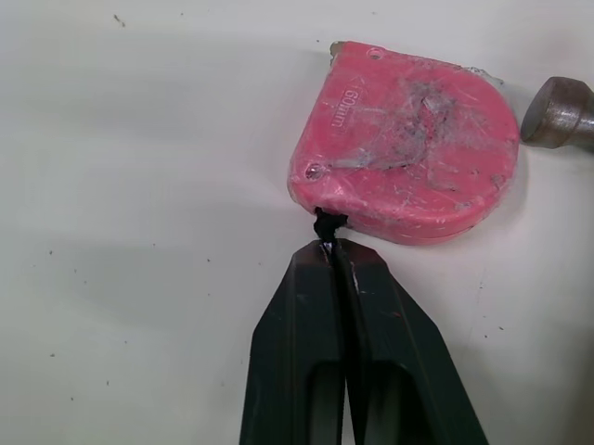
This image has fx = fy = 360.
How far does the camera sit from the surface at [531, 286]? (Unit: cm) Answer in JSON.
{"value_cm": 9.5}
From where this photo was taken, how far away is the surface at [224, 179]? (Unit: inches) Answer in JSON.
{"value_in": 4.4}
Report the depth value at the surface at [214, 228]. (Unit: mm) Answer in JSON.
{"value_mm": 106}
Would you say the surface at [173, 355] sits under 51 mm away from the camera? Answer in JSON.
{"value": false}
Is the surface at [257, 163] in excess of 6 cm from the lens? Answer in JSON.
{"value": true}
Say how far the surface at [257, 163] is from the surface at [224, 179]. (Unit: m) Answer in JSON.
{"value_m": 0.012}
